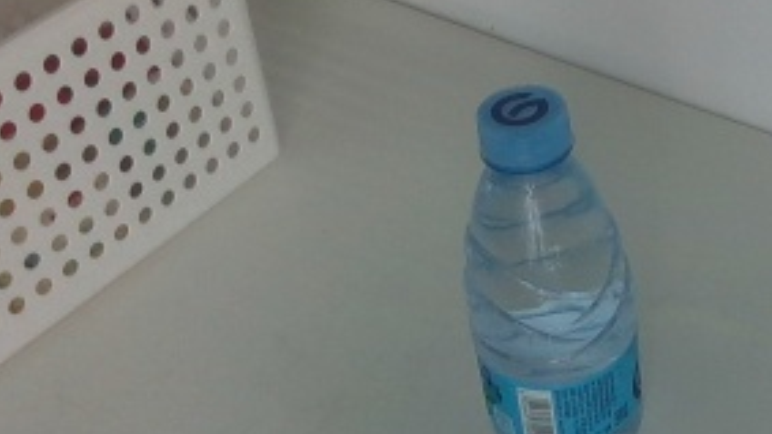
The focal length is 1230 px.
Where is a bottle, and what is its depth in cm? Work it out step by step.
Location: (544, 274)
Edges: (468, 294), (629, 267)
Span in the image = √((629 − 468)² + (294 − 267)²) = 163 px
Real span ≈ 6.2 cm
Depth = focal length × real span ÷ span in the image = 1230 × 6.2 ÷ 163 = 46.8 cm
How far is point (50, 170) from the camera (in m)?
0.558
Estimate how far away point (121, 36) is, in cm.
56.2
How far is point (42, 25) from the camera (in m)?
0.521
